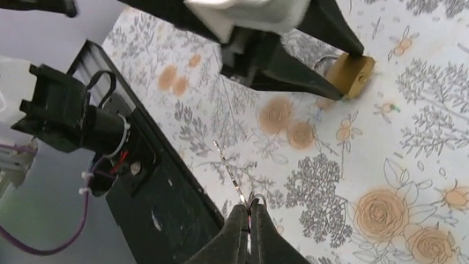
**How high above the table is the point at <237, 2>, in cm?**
Roughly 18.4 cm.

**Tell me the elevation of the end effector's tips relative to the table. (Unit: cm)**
Roughly 15.2 cm.

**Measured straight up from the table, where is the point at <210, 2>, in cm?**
Roughly 18.7 cm.

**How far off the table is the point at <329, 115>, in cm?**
Roughly 0.0 cm.

